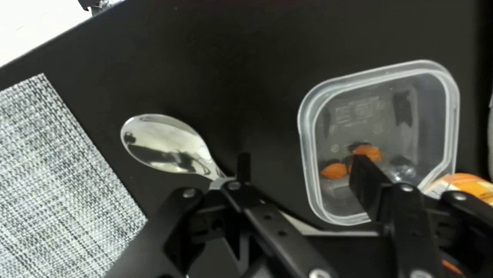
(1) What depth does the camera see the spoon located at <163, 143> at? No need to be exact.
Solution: 16 cm
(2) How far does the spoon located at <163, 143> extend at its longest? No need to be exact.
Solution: 5 cm
